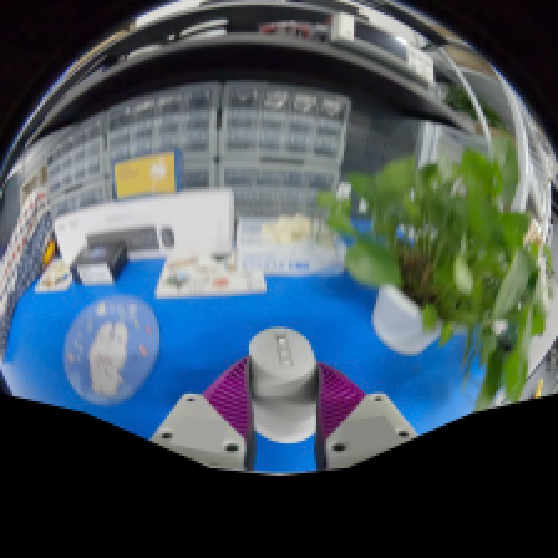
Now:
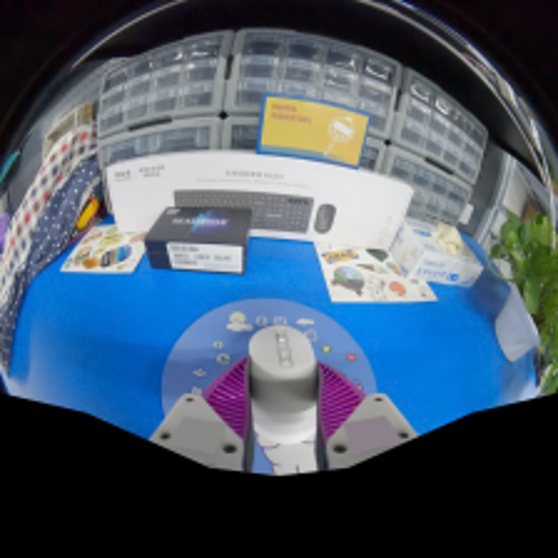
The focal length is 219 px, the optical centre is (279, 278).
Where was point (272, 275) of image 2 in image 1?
[130, 282]
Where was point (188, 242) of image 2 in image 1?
[85, 266]
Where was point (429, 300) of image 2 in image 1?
[256, 289]
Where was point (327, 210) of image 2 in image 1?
[168, 231]
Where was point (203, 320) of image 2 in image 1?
[87, 310]
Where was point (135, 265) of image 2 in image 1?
[68, 285]
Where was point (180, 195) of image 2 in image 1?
[89, 237]
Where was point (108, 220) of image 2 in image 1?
[60, 256]
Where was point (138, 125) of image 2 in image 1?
[68, 190]
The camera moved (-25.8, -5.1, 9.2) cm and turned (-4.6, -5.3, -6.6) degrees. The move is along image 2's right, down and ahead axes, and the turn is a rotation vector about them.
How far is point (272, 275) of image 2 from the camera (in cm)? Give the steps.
Match in image 1: (130, 282)
Lens distortion: too large to triangulate
Depth ≈ 30.1 cm
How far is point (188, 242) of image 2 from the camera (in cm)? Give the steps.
Match in image 1: (85, 266)
Lens distortion: too large to triangulate
Depth ≈ 25.4 cm
